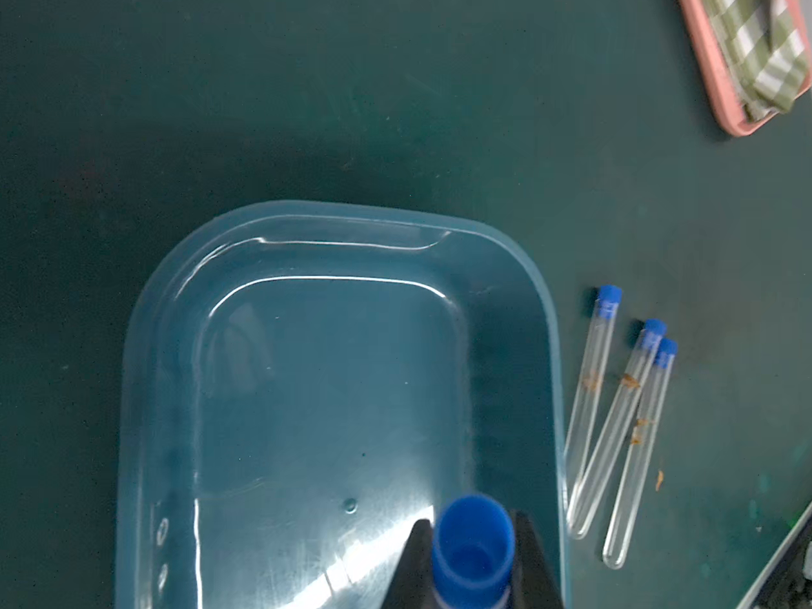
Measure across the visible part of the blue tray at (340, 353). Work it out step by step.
True size ≈ 16.2 cm
Edges: (121, 453), (559, 453)
Size in the image = 559 - 121 = 438 px
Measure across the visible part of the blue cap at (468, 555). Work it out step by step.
True size ≈ 1.4 cm
Edges: (431, 552), (512, 560)
Size in the image = √((512 - 431)² + (560 - 552)²) = 81 px
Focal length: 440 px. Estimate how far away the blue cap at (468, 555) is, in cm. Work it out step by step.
Distance from the camera = focal length × true size / size in the image = 440 × 1.4 / 81 = 7.6 cm
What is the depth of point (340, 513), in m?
0.208
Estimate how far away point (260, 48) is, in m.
0.205
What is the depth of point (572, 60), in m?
0.315
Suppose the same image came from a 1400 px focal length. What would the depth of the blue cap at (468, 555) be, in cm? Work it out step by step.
Distance from the camera = focal length × true size / size in the image = 1400 × 1.4 / 81 = 24.2 cm
